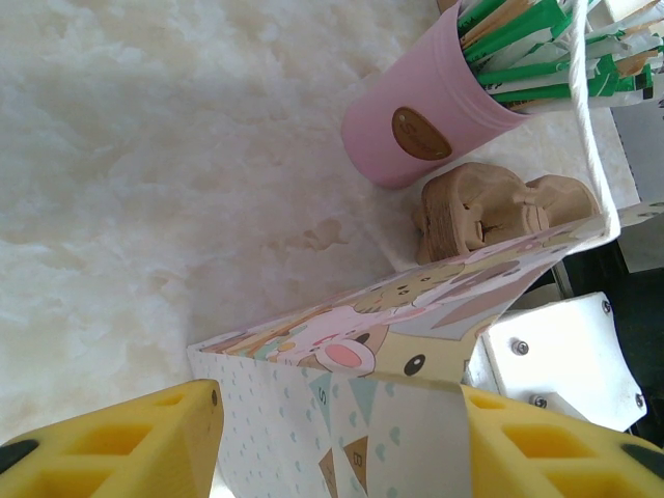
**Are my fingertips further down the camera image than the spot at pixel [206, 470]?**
No.

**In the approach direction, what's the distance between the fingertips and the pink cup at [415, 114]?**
26.6 centimetres along the approach axis.

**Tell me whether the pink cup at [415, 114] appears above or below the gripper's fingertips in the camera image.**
In the camera image, the pink cup at [415, 114] is above the gripper's fingertips.

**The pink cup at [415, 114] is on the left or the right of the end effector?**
The pink cup at [415, 114]? right.

